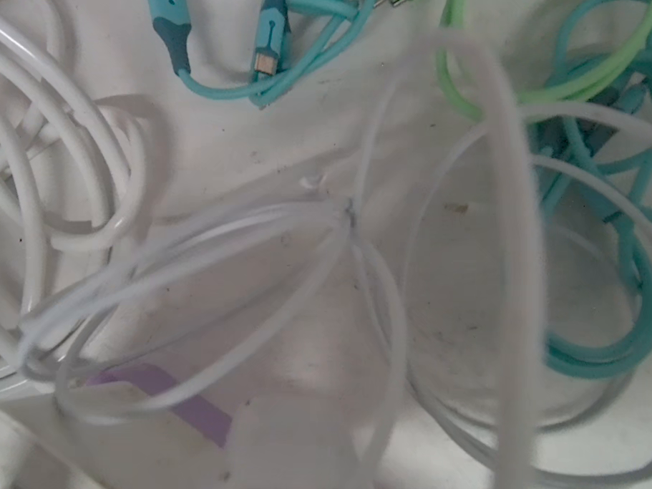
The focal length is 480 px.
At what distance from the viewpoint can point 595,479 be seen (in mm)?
164

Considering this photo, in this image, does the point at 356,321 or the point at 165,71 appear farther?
the point at 165,71

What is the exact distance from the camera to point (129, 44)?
0.661 feet

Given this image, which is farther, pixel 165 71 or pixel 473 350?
pixel 165 71

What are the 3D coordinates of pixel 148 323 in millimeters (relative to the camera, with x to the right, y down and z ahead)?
(-69, 29, 180)

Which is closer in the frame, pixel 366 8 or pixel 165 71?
pixel 366 8

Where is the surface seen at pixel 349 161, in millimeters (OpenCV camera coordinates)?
(8, -29, 188)

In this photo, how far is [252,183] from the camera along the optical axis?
0.616 ft

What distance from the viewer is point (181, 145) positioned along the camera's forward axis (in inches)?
7.57

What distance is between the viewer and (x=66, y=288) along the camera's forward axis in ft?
0.600

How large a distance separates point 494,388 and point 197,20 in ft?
0.583

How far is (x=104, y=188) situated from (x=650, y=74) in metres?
0.200

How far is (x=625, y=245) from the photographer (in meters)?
0.159

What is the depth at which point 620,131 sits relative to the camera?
0.565 feet

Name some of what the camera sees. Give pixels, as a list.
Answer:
- white plug (304, 467)
- purple power strip (193, 416)

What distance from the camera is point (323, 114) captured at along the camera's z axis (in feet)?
0.628

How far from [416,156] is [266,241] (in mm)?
64

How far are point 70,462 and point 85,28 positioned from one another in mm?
179
